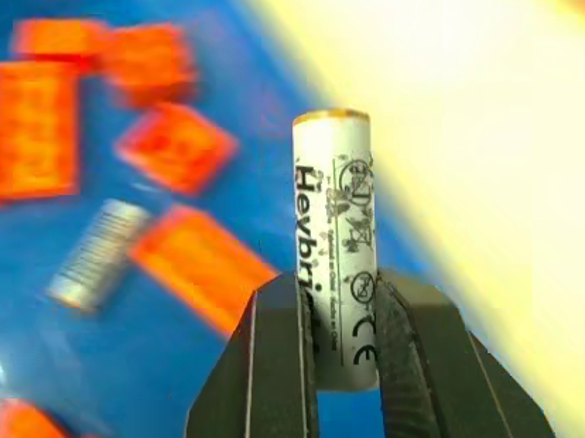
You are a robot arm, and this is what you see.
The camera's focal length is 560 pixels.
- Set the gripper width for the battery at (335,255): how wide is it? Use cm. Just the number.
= 1.3
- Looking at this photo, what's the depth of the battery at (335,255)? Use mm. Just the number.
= 92
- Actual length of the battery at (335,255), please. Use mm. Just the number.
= 46
